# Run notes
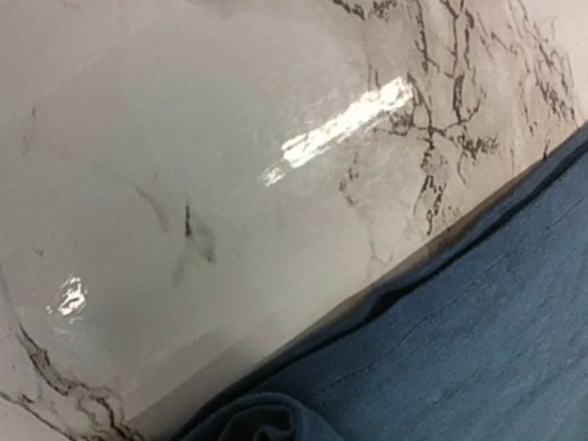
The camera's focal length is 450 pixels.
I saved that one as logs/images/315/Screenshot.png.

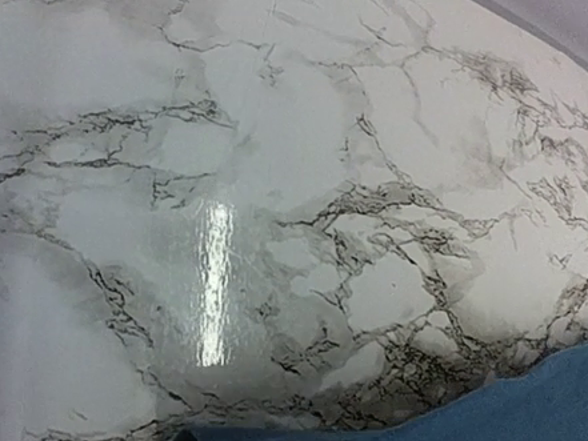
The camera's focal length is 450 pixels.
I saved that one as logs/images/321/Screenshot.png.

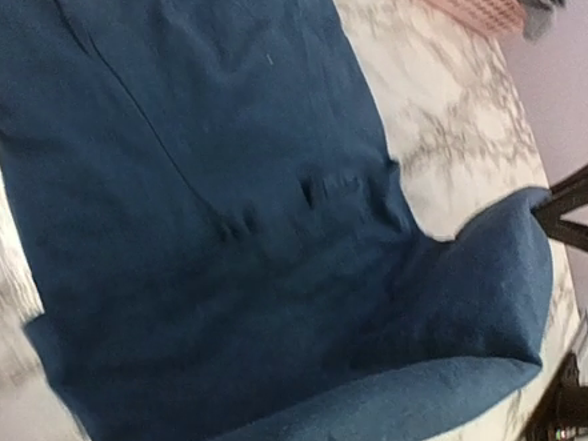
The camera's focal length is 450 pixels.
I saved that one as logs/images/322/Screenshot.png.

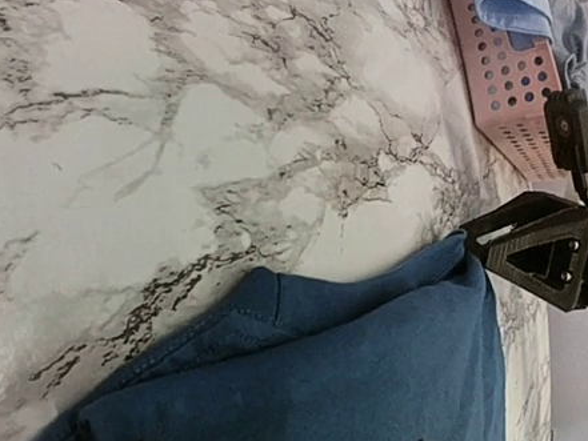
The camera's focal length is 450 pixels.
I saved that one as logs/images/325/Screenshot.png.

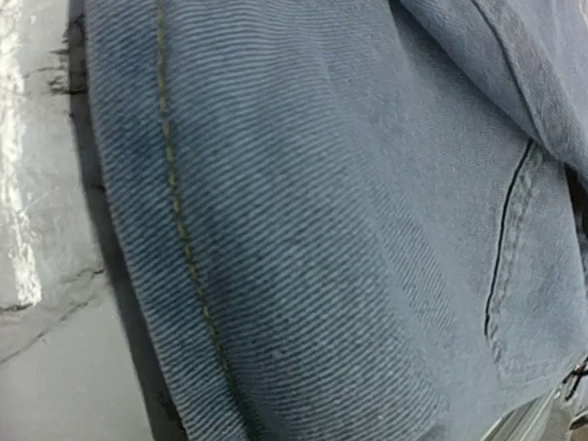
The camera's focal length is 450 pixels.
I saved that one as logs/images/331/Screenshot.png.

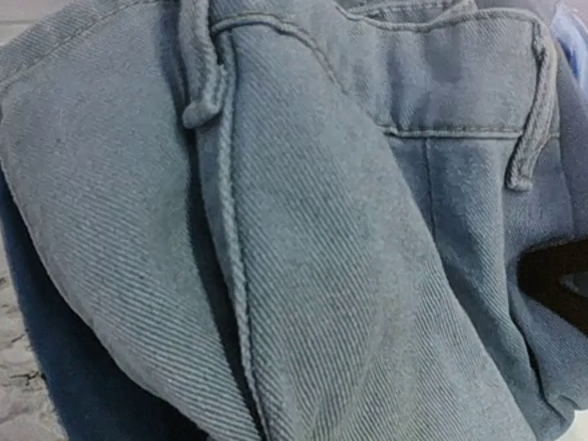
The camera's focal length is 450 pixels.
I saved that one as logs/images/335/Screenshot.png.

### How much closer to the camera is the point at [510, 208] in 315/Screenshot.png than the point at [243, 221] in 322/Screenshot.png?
5.2 inches.

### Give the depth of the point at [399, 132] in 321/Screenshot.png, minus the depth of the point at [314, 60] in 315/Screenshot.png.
6.8 inches.

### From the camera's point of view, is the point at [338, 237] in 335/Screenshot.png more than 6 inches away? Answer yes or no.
No.

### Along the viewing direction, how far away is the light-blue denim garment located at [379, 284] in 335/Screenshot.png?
Roughly 3.7 inches.

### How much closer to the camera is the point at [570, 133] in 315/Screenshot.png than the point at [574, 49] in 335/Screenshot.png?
9.1 inches.

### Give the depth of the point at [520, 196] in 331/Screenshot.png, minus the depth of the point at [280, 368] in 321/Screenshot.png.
-1.2 inches.

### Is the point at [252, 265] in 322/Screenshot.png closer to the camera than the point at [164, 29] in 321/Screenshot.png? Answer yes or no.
No.

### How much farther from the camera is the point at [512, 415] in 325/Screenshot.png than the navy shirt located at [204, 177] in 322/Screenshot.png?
6.2 inches.

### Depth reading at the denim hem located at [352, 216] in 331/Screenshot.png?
Roughly 3.4 inches.

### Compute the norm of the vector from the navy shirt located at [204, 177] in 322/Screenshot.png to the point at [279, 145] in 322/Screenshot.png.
Roughly 2.2 inches.

